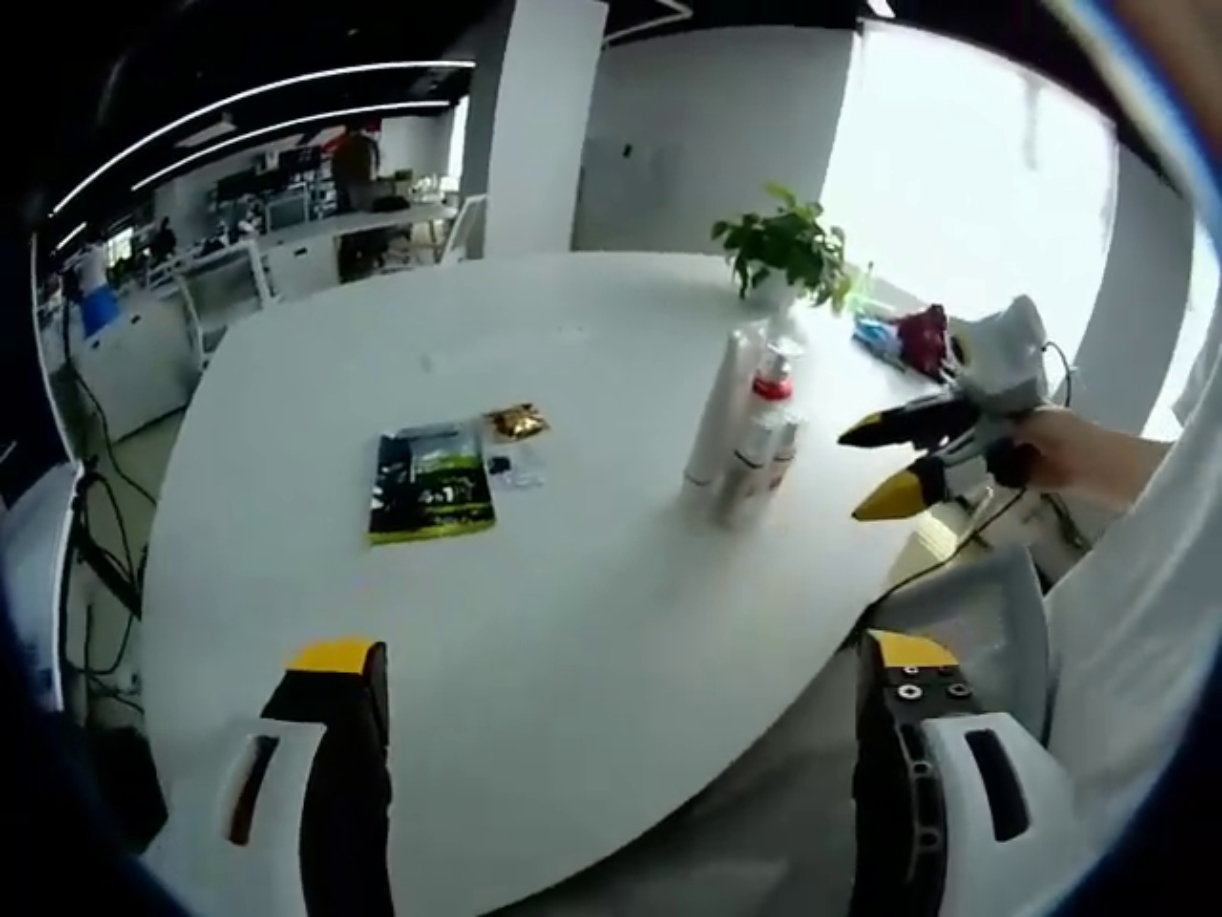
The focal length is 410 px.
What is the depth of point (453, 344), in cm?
58.4
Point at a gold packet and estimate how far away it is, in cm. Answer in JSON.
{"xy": [520, 421], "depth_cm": 45.4}
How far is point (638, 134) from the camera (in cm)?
255.2
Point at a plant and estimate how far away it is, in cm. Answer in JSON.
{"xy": [791, 243], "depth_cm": 83.3}
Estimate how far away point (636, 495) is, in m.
0.392
